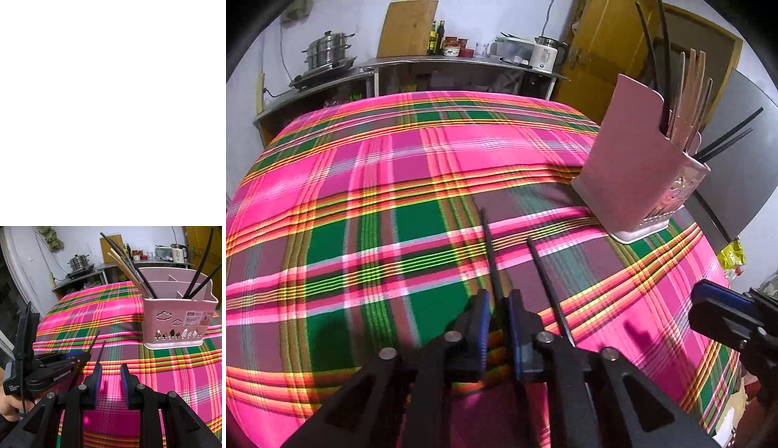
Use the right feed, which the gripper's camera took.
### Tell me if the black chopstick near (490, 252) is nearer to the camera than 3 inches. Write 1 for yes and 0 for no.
0

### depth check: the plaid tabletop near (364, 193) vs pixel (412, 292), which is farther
The farther one is the plaid tabletop near (364, 193).

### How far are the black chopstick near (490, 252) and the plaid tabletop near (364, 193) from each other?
Roughly 4.8 inches in a straight line.

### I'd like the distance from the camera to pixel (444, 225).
Maybe 6.1 inches.

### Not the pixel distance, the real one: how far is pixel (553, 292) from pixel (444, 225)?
~3.7 inches

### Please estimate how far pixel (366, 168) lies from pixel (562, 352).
Around 8.7 inches, point to point.

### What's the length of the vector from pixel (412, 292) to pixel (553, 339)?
Roughly 3.4 inches.

